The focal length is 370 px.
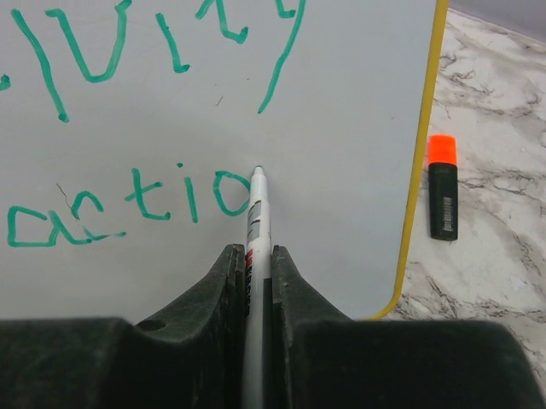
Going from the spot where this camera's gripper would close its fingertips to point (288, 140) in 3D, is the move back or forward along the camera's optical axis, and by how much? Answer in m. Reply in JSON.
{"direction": "forward", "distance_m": 0.039}

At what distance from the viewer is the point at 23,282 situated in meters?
0.196

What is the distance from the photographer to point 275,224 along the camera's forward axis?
0.212 meters

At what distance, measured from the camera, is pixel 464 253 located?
1.102 ft

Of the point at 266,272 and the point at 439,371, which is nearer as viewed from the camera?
the point at 439,371

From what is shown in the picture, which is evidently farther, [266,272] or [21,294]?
[21,294]

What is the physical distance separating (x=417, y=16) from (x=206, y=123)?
109mm

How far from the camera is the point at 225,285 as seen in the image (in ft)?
0.326

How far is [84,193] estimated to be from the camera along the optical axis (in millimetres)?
179

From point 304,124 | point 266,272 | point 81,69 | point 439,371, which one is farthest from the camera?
point 304,124

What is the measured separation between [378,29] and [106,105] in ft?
0.416

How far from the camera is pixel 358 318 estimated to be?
0.879 feet

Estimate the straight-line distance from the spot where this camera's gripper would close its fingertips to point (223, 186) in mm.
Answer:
57

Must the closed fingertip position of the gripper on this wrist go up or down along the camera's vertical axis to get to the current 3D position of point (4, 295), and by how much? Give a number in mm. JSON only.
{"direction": "down", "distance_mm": 29}

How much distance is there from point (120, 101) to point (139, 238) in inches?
2.87

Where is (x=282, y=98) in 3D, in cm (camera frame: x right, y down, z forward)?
(0.5, -5.1, 17.6)

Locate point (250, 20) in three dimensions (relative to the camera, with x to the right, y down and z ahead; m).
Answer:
(-0.010, -0.078, 0.156)

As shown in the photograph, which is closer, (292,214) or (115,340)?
(115,340)

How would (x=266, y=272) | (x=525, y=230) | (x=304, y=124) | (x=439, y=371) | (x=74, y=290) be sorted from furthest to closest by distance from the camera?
1. (x=525, y=230)
2. (x=74, y=290)
3. (x=304, y=124)
4. (x=266, y=272)
5. (x=439, y=371)

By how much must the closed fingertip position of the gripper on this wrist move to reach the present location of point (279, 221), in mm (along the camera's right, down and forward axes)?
(8, -10, 63)

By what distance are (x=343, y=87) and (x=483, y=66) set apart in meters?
0.341

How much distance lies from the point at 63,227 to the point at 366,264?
17.9 cm

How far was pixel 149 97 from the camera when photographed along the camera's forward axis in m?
0.164

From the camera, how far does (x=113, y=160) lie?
174mm

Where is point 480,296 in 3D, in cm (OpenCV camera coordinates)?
(18.3, 8.1, 32.2)

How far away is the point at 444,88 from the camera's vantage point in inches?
16.06

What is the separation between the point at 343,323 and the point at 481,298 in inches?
13.60
